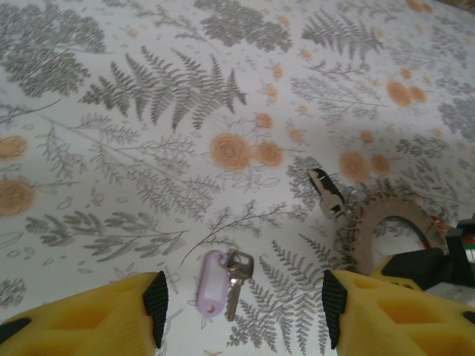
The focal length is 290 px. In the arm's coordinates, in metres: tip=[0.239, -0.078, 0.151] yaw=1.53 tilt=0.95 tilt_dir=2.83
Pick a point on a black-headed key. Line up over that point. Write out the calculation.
Black-headed key: at (326, 193)
Going straight down, the gripper lands at: (178, 303)
Gap right in the image ≈ 0.142 m
Gap up in the image ≈ 0.106 m
Image right, in the arm's axes = (cos(yaw), sin(yaw)) = (cos(1.53), sin(1.53)) = (0.041, 0.999)
Image up, in the arm's axes = (-sin(yaw), cos(yaw)) = (-0.999, 0.041)
Move = gap right × image right + gap up × image up = 0.142 × (0.041, 0.999) + 0.106 × (-0.999, 0.041) = (-0.100, 0.146) m
Goal = tip + move = (0.239, -0.078) + (-0.100, 0.146) = (0.139, 0.068) m
Distance to move = √((-0.100)² + 0.146²) = 0.177 m
Lined up before the move (within 0.02 m)? 0.177 ≥ 0.02, so no
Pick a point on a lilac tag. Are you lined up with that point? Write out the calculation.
Lilac tag: at (214, 282)
Going straight down, the gripper lands at: (178, 303)
Gap right in the image ≈ 0.026 m
Gap up in the image ≈ 0.015 m
Image right, in the arm's axes = (cos(yaw), sin(yaw)) = (cos(1.53), sin(1.53)) = (0.041, 0.999)
Image up, in the arm's axes = (-sin(yaw), cos(yaw)) = (-0.999, 0.041)
Move = gap right × image right + gap up × image up = 0.026 × (0.041, 0.999) + 0.015 × (-0.999, 0.041) = (-0.014, 0.027) m
Goal = tip + move = (0.239, -0.078) + (-0.014, 0.027) = (0.225, -0.051) m
Distance to move = √((-0.014)² + 0.027²) = 0.030 m
Lined up (within 0.02 m)? 0.030 ≥ 0.02, so no
